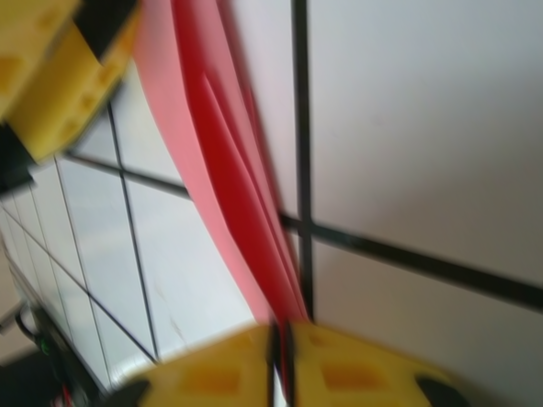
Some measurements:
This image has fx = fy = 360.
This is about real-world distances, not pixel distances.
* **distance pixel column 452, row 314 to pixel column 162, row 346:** 148 millimetres
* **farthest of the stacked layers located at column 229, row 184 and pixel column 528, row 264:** the stacked layers located at column 229, row 184
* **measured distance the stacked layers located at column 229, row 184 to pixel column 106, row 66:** 57 millimetres
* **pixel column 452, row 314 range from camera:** 62 millimetres
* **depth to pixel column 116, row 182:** 159 millimetres
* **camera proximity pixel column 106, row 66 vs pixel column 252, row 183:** pixel column 252, row 183
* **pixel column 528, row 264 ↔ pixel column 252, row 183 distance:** 56 millimetres
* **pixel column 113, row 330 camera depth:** 231 millimetres
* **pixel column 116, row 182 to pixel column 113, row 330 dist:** 120 millimetres
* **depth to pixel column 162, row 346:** 174 millimetres
